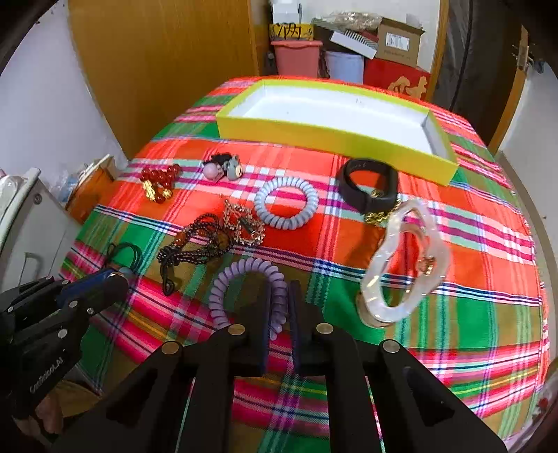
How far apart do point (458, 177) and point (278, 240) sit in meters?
0.239

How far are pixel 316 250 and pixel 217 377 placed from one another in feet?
0.377

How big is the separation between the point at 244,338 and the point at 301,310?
1.17 inches

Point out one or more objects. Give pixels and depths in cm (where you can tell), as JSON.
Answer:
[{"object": "purple coil tie", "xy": [251, 289]}, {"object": "yellow box", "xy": [335, 118], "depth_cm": 25.4}]

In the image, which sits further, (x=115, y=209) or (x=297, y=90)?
(x=297, y=90)

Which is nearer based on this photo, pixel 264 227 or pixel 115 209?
pixel 264 227

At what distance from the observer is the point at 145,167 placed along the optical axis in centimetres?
23.1

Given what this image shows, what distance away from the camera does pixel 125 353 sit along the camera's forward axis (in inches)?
4.46

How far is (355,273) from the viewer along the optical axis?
142mm

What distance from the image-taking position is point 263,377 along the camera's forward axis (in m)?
0.108

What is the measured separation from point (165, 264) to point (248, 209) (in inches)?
3.20

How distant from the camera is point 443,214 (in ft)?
0.532

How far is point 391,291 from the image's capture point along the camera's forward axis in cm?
13.1

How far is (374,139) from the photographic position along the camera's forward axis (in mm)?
181

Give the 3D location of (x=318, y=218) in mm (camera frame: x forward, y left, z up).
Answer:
(169, -32, 12)

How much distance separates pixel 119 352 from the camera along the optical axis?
113 millimetres

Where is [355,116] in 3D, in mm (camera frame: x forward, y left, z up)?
(258, -111, 166)

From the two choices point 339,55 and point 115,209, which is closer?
point 115,209
